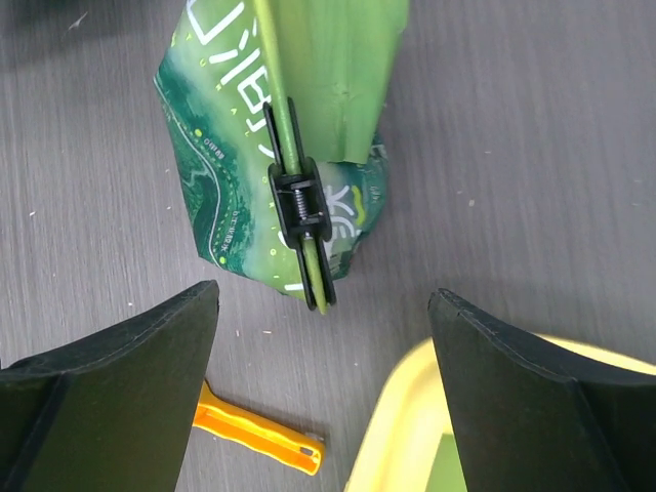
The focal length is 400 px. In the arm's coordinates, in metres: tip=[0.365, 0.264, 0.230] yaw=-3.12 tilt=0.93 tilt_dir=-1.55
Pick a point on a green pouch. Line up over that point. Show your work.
Green pouch: pixel (335, 56)
Going straight down, the gripper lands at: (323, 289)
Error right in the picture ≈ 0.006 m
Error up in the picture ≈ 0.122 m
Picture right, in the arm's axes = (cos(yaw), sin(yaw)) = (cos(-3.12), sin(-3.12)) = (-1.000, -0.022)
Picture up, in the arm's axes = (-sin(yaw), cos(yaw)) = (0.022, -1.000)
Move = error right × picture right + error up × picture up = 0.006 × (-1.000, -0.022) + 0.122 × (0.022, -1.000) = (-0.003, -0.122) m
New position = tip + move = (0.365, 0.264) + (-0.003, -0.122) = (0.362, 0.142) m
Distance to move = √((-0.003)² + (-0.122)²) = 0.122 m
Lined up before moving (within 0.02 m)? 0.122 ≥ 0.02, so no
